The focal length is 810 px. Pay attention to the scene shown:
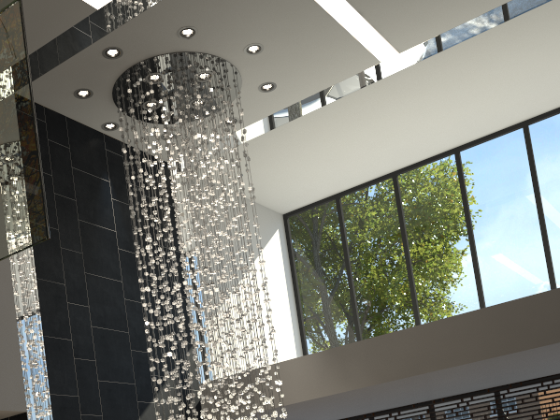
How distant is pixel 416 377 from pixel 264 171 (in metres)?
3.72

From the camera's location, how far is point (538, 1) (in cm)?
847

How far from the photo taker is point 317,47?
8522 millimetres

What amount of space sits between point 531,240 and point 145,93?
494cm

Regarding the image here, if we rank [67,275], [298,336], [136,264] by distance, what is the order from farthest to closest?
[298,336], [136,264], [67,275]

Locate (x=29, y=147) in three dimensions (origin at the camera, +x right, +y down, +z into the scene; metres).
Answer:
(-0.56, -0.14, 1.91)

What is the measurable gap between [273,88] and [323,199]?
3.23 meters

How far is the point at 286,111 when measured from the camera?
9.56 m

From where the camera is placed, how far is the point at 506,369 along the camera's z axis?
8727 mm

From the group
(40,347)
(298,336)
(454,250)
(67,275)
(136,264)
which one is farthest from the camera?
(298,336)

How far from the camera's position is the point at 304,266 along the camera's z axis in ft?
39.3

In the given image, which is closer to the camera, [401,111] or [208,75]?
[208,75]

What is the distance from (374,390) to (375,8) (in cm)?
370

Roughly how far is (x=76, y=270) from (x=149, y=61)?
6.79 feet

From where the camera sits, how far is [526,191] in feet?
34.5

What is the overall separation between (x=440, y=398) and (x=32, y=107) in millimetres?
9144

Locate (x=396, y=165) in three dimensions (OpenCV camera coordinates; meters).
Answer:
(1.53, -0.54, 11.37)

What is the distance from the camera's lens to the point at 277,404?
8.97 m

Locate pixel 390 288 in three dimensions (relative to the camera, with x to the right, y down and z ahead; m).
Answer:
(1.49, 1.04, 11.16)

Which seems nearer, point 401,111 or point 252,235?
point 401,111

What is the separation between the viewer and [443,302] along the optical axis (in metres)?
10.7

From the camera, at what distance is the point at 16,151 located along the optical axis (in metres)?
1.93

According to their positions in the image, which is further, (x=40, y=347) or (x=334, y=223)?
(x=334, y=223)
